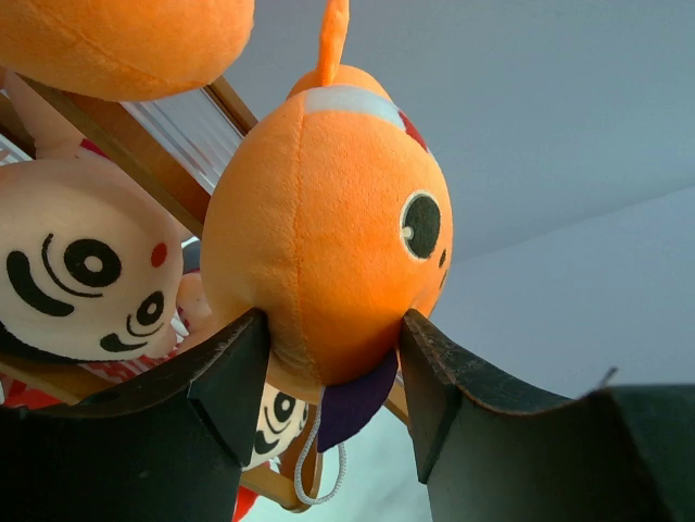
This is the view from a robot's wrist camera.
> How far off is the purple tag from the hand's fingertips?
Distance is 1.2 inches.
